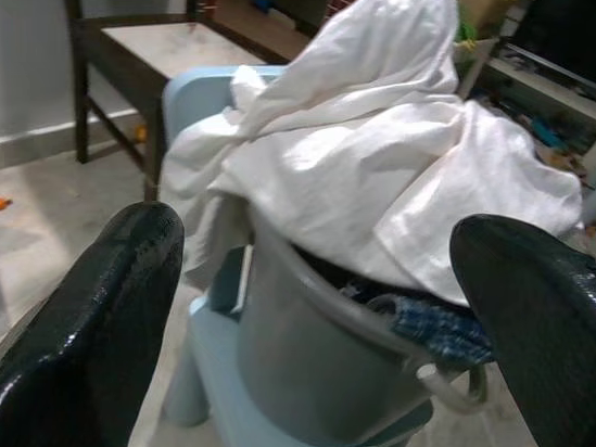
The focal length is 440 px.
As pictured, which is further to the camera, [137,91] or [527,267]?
[137,91]

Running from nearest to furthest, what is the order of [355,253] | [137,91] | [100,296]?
[100,296] < [355,253] < [137,91]

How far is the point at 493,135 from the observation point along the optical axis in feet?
1.187

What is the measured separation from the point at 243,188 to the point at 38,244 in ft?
2.751

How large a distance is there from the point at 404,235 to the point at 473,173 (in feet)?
0.240

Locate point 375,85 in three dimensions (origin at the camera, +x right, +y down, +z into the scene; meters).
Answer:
(0.066, -0.119, 0.375)

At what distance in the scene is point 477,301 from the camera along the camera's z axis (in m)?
0.096

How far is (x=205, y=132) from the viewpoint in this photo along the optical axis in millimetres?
434

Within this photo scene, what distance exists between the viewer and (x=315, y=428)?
53.5 cm

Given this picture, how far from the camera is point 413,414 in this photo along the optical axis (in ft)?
2.082

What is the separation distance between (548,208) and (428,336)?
0.143 meters

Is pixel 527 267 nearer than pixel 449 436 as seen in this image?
Yes

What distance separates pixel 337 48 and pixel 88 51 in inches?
30.13

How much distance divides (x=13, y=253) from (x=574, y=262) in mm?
1137

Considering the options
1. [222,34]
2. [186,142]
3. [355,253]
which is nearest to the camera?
[355,253]

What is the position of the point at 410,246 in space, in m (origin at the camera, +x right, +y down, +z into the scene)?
(0.081, 0.017, 0.321)

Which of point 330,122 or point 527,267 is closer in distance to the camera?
point 527,267

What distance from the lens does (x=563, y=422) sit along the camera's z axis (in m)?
0.069

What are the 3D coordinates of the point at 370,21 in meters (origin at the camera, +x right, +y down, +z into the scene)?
(0.061, -0.169, 0.363)

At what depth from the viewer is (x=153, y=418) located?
0.835 metres

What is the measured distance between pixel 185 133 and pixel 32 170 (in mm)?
939

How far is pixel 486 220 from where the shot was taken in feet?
0.308

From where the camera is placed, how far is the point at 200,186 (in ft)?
1.473
